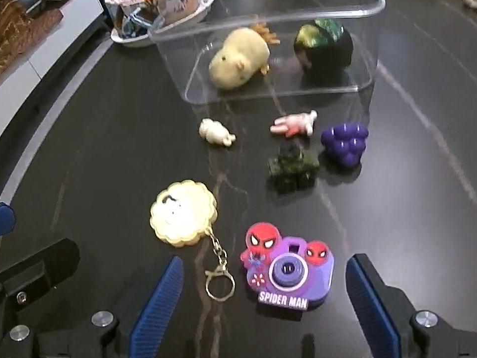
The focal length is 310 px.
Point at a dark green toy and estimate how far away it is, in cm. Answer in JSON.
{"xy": [292, 171], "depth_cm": 23.2}
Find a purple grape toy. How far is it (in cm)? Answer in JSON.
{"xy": [345, 141], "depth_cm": 23.3}
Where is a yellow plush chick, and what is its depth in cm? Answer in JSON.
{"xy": [243, 54], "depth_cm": 28.3}
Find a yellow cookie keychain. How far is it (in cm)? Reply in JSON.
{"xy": [185, 209], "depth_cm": 23.8}
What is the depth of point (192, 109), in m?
0.33
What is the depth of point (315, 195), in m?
0.24
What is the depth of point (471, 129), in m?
0.25
